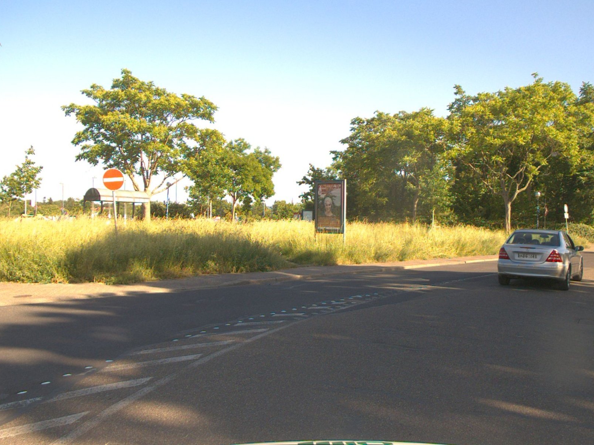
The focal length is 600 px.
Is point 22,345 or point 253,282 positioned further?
point 253,282

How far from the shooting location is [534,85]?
1697 inches

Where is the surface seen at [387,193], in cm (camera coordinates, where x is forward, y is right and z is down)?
(5311, 802, -243)

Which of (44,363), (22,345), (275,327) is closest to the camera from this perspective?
(44,363)

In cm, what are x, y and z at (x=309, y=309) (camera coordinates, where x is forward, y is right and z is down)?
(1057, 21, 146)

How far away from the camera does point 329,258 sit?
68.8 feet

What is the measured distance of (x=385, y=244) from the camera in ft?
77.7

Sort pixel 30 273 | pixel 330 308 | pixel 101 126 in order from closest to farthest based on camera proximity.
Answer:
pixel 330 308 → pixel 30 273 → pixel 101 126

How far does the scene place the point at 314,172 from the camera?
66.0 metres

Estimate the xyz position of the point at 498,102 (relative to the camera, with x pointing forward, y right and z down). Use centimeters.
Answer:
(4611, 1561, -886)

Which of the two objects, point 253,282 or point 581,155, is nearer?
point 253,282

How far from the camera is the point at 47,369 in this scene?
614 centimetres

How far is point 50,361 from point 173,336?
1.87 meters

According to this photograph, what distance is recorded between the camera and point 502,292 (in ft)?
45.2

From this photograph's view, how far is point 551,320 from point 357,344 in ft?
15.0

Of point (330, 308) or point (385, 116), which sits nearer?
point (330, 308)

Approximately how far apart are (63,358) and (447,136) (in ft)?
135

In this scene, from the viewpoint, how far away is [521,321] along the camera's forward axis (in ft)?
32.8

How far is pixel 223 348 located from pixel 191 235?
10.7 meters

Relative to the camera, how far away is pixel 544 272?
45.3 ft

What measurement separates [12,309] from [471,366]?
25.6 feet

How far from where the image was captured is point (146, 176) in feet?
156

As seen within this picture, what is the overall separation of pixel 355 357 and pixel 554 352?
2.75 m
